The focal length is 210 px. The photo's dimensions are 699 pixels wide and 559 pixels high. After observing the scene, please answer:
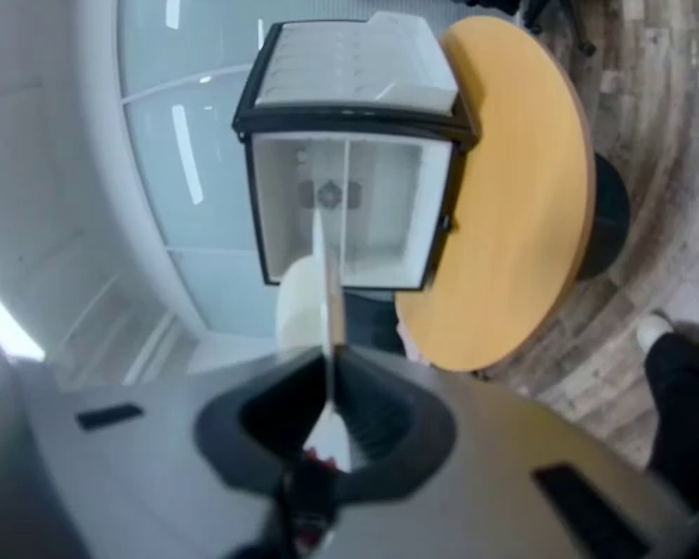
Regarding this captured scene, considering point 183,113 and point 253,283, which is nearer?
point 183,113

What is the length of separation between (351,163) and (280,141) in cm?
20.8

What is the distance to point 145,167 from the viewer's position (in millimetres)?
850

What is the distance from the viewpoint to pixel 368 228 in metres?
0.668

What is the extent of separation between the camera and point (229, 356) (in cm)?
192.7

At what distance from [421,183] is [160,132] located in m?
1.374

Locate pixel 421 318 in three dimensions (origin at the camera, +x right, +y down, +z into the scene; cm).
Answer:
(22.3, 12.2, 64.9)

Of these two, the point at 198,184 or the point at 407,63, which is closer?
the point at 407,63

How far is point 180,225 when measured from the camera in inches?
44.94

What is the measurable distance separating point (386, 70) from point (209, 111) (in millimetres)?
969

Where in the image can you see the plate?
(323, 254)

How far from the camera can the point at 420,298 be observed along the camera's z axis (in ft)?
2.173

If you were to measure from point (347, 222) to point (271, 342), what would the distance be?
1726mm

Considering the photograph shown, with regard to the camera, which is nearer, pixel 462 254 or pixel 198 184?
pixel 462 254

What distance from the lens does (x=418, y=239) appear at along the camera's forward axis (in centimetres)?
54.6

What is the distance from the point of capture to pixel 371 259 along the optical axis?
65.1 centimetres

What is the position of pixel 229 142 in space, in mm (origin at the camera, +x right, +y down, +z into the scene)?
(-603, -679, 825)

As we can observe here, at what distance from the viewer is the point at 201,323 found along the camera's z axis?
1857 millimetres
